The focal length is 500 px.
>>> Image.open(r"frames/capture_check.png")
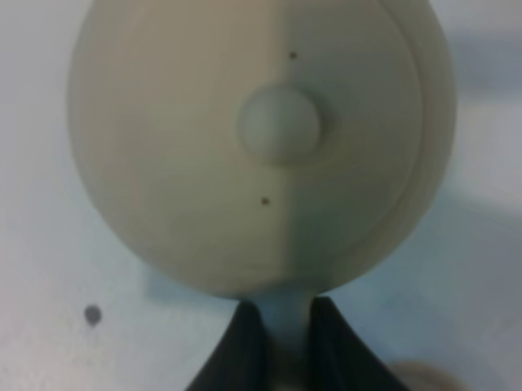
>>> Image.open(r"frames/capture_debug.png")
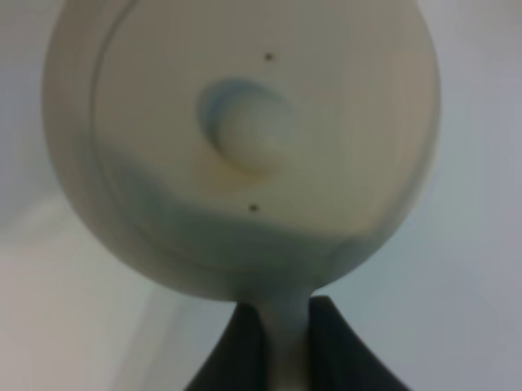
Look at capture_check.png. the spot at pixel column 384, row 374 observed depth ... 83 millimeters
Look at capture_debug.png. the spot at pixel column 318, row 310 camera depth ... 106 millimeters
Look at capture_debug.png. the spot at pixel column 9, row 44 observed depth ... 158 millimeters
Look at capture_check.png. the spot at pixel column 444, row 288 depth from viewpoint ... 237 millimeters
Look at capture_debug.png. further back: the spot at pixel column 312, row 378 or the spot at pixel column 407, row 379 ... The spot at pixel column 407, row 379
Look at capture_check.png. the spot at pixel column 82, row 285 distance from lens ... 219 millimeters
